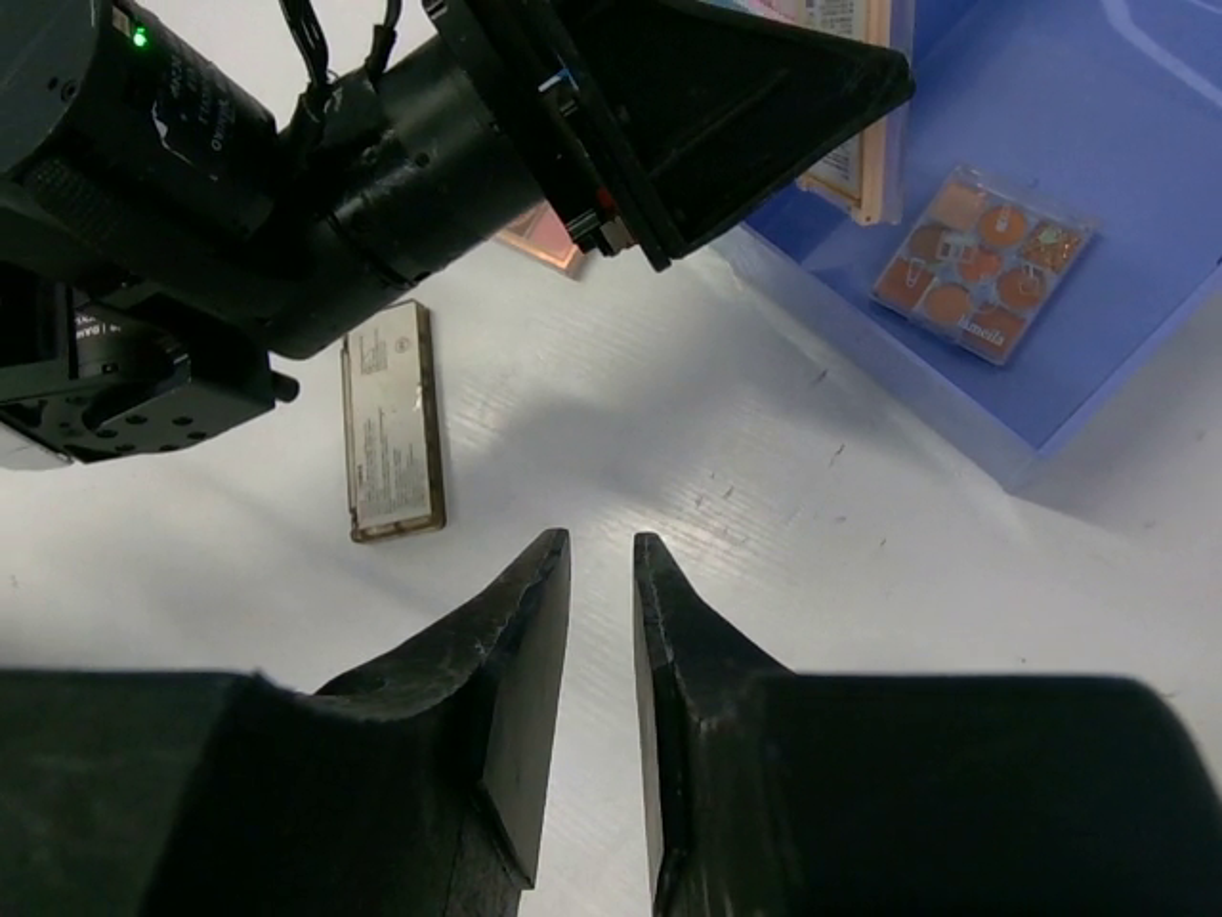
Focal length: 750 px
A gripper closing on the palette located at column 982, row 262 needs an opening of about sixty-six millimetres.
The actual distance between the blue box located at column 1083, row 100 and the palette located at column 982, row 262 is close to eighty-nine millimetres.
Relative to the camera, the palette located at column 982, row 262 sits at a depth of three hundred twenty-two millimetres.
